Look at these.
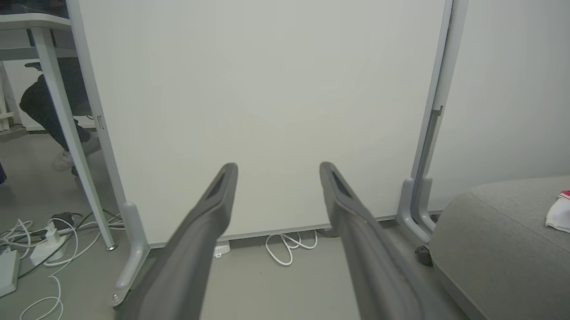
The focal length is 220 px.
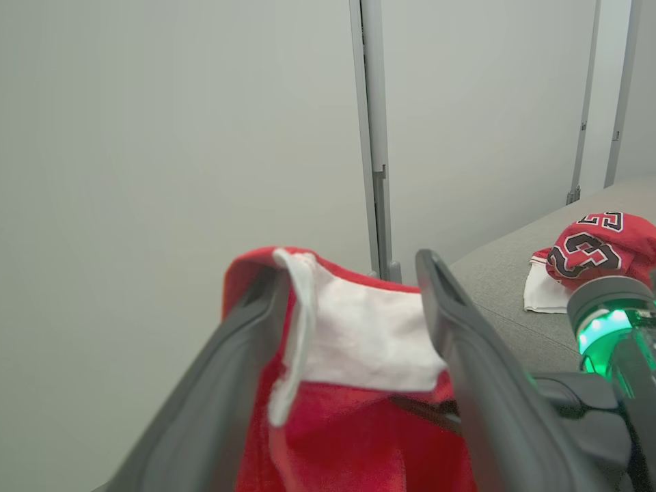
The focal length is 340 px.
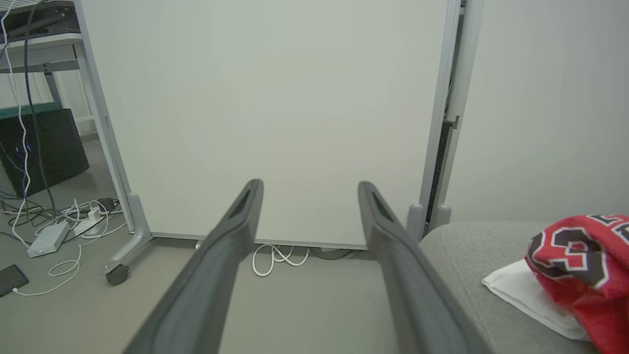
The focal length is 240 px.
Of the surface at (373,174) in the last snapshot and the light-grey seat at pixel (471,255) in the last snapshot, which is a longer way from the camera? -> the surface at (373,174) in the last snapshot
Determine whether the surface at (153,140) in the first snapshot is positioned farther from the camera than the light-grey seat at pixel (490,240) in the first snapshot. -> yes
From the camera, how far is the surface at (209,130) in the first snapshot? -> 62.3 cm
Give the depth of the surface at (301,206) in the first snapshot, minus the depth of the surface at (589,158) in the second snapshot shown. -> -53.9 cm
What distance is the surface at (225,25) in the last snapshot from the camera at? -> 59.9 cm
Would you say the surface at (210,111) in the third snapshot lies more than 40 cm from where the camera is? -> yes
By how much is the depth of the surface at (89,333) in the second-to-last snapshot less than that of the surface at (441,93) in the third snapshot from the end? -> 15.5 cm
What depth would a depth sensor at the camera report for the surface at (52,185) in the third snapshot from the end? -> 131.4 cm
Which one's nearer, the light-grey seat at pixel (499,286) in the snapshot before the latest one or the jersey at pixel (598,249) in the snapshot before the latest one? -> the jersey
